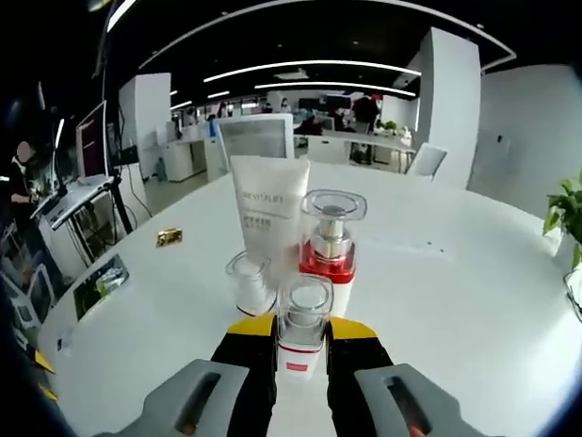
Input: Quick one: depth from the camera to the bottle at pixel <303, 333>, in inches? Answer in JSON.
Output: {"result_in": 3.6}
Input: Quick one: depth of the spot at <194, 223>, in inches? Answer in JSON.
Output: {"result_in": 16.6}
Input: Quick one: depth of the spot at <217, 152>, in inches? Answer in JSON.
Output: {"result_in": 98.2}
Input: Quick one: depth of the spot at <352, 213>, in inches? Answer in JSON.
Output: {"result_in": 4.2}
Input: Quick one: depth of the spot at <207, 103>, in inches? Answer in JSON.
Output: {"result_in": 175.7}
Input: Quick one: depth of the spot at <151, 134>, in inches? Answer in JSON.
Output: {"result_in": 122.0}
